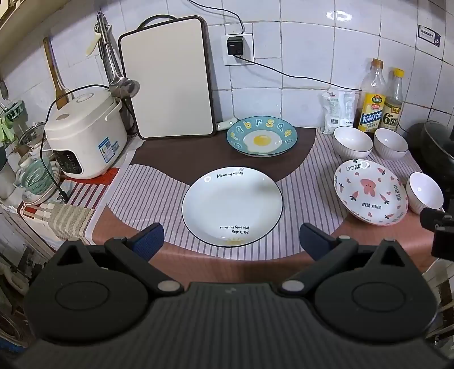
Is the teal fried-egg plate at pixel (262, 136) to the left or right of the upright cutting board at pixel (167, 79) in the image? Right.
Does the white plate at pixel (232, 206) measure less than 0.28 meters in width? Yes.
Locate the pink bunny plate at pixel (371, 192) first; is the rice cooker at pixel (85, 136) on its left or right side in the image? Left.
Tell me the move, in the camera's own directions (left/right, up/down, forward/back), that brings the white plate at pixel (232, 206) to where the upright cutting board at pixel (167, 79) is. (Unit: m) Left: 0.188 meters, then up: 0.349 meters, then forward: 0.108 meters.
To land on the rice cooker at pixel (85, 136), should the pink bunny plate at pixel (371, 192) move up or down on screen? Up.
